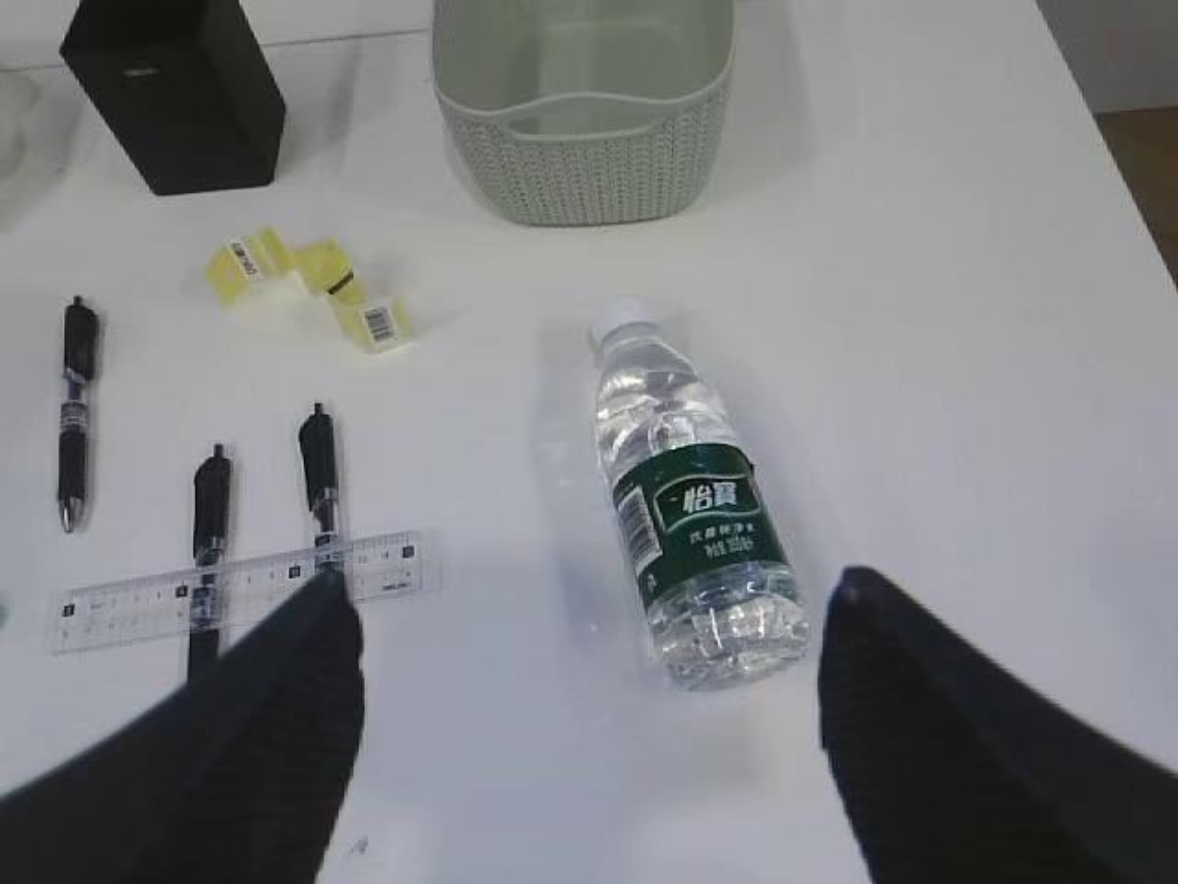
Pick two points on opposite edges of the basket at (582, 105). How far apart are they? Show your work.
Actual size ≈ 13.6 cm
Edge pixels: (444, 113), (724, 113)
Size in the image = 724 - 444 = 280 px
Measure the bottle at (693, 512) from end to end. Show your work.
Actual size ≈ 17.5 cm
Edge pixels: (628, 301), (747, 682)
Size in the image = √((747 - 628)² + (682 - 301)²) = 399 px
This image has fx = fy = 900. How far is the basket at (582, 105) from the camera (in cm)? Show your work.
Distance from the camera = focal length × actual size / size in the image = 900 × 13.6 / 280 = 43.7 cm
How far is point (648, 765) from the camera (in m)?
0.354
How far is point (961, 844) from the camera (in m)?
0.080
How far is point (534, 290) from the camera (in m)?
0.484
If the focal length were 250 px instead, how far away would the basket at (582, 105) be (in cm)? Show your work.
Distance from the camera = focal length × actual size / size in the image = 250 × 13.6 / 280 = 12.1 cm
